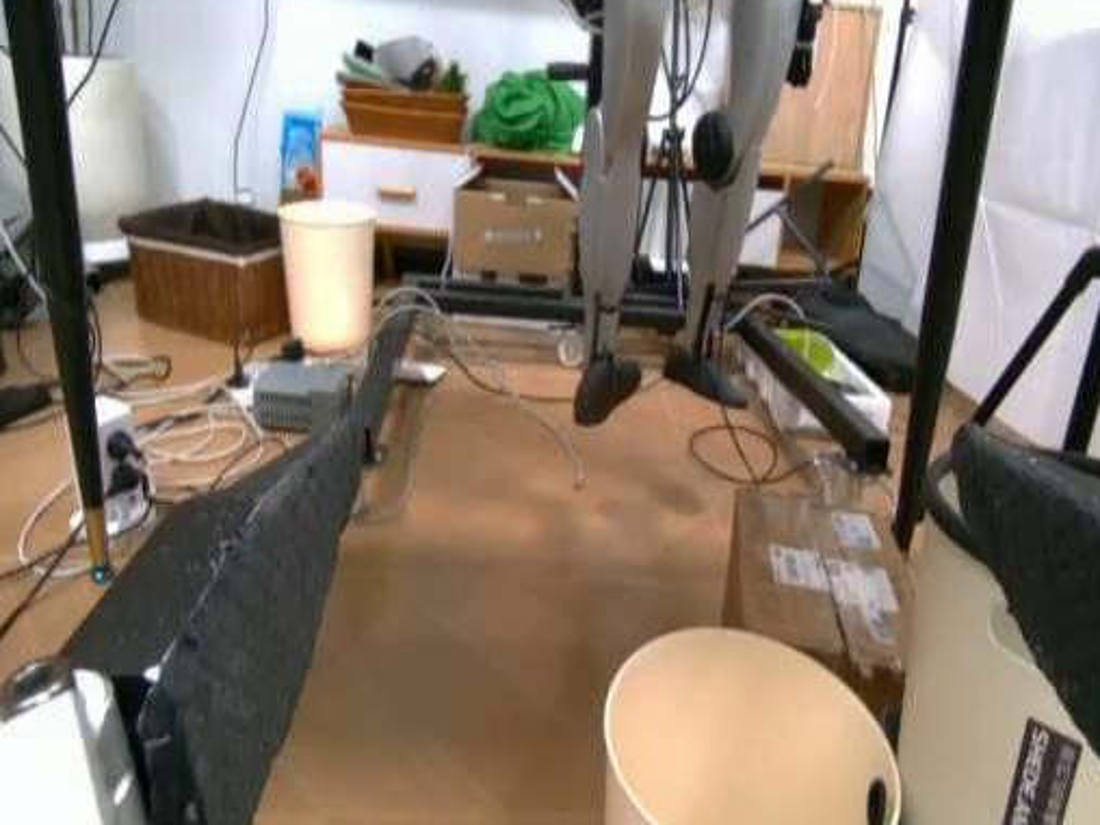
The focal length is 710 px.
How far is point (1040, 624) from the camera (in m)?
0.10
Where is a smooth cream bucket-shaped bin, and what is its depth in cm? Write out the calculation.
Position in the image: (325, 232)
Edges: (286, 276), (371, 276)
Span in the image = 371 - 286 = 85 px
True span ≈ 21.0 cm
Depth = focal length · true span / span in the image = 710 · 21.0 / 85 = 175.4 cm
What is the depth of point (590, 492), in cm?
143.0
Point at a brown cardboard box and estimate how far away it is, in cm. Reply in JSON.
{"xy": [817, 572], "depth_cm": 83.9}
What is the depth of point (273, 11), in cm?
237.6
